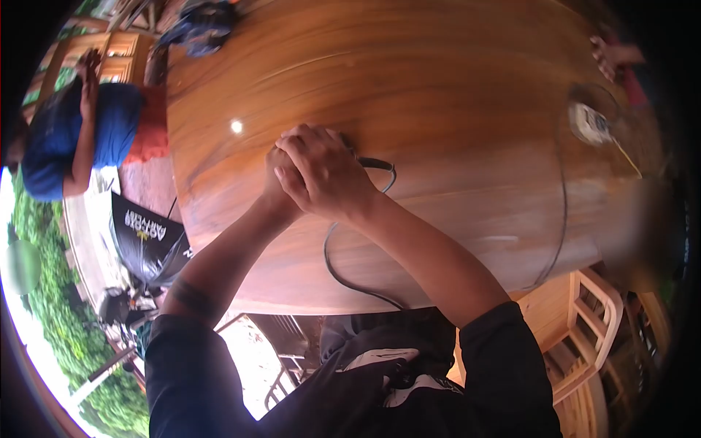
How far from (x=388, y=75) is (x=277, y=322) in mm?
1433

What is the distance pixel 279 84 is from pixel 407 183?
31.9 cm

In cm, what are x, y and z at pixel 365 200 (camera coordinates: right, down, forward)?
(2.4, -3.1, 24.8)

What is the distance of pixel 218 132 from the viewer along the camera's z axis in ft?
1.388

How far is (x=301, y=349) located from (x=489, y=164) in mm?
1310

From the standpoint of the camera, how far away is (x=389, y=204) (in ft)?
0.827

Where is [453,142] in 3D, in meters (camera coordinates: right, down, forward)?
(0.198, -0.155, 0.350)

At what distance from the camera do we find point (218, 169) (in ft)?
1.480

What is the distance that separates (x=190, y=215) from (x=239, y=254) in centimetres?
39.2

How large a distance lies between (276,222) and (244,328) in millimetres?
1230

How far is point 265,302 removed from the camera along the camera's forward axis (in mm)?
517

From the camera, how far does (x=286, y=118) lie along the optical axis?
1.296ft

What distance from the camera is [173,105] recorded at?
42.3 cm

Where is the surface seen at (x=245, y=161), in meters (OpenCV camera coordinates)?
(-0.214, -0.143, 0.441)

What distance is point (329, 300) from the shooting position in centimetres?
47.9

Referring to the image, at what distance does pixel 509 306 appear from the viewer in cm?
19.9

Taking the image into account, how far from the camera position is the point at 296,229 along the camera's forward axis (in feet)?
1.512
